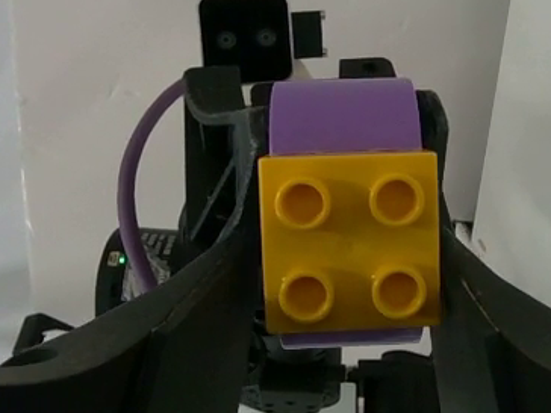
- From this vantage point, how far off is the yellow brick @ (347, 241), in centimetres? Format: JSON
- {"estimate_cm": 11.4}
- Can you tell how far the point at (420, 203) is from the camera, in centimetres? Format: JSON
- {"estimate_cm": 11.1}
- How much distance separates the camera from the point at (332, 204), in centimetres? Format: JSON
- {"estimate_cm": 11.4}
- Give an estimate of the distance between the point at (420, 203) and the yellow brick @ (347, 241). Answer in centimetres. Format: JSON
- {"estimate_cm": 1.6}
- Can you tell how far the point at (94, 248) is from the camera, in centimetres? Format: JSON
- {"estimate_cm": 80.7}
